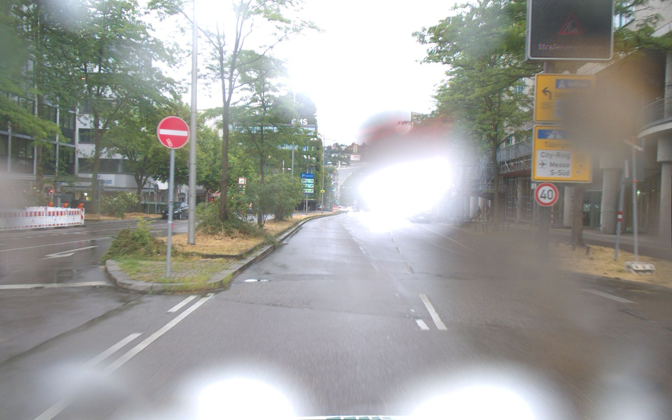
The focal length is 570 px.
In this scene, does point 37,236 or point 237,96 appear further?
point 37,236

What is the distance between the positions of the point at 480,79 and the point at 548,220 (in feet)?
93.8

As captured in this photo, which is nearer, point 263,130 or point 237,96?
point 237,96

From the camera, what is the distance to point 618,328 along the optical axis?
25.2 feet

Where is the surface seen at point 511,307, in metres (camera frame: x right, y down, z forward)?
(2.73, 1.53, 9.05)

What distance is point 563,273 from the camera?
41.8 feet

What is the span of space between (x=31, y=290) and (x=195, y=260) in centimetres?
439

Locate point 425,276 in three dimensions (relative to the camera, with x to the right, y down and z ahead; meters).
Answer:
(1.94, 1.54, 13.01)

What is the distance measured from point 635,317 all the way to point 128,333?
7.06m

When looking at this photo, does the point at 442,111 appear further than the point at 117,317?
Yes

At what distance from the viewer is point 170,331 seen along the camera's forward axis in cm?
722

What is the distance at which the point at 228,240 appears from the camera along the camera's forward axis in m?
20.4

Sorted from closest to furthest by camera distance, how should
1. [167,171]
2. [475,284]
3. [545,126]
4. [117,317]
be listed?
[117,317], [475,284], [545,126], [167,171]

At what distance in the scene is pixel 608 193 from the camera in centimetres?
3291

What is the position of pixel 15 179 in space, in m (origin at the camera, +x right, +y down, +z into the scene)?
(-24.19, -1.96, 41.97)

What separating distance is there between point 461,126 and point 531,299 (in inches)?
959

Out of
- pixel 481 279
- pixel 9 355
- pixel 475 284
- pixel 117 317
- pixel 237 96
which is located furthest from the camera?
pixel 237 96

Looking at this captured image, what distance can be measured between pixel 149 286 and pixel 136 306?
1.39 m

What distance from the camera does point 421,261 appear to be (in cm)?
1694

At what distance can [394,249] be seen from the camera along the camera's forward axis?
2131 cm

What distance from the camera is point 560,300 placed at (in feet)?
32.9

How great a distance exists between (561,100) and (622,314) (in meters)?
7.47

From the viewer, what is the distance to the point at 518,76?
64.4 ft
